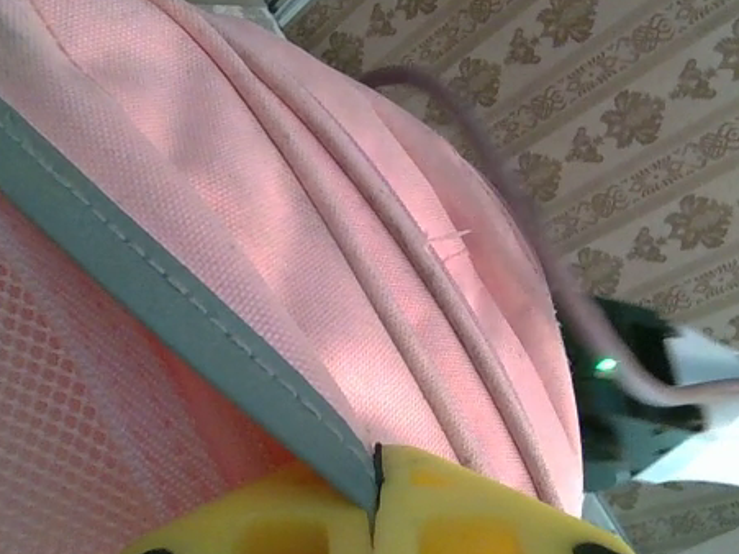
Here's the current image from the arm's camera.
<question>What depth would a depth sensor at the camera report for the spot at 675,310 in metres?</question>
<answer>0.78</answer>
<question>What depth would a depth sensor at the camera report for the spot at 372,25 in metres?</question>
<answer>0.84</answer>
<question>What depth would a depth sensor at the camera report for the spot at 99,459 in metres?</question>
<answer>0.10</answer>
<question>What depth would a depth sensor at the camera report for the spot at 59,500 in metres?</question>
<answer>0.10</answer>
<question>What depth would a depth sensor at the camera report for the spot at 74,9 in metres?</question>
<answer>0.11</answer>
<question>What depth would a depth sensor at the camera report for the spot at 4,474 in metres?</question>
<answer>0.10</answer>
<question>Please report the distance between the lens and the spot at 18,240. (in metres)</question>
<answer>0.10</answer>
